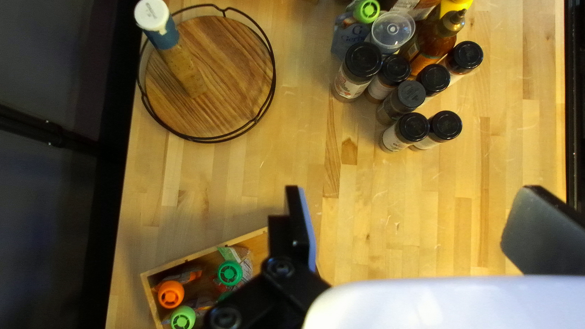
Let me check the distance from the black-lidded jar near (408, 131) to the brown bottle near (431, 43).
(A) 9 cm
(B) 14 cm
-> B
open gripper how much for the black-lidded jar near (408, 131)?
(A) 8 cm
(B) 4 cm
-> B
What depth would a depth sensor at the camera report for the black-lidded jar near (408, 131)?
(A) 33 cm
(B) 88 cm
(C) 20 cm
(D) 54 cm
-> D
